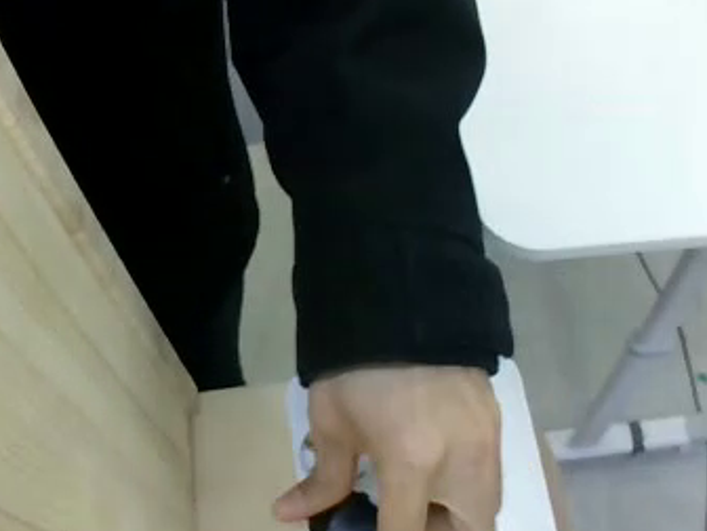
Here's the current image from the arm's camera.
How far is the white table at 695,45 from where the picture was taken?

around 27.9 in

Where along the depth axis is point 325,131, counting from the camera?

around 12.5 in

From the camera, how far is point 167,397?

around 15.7 in

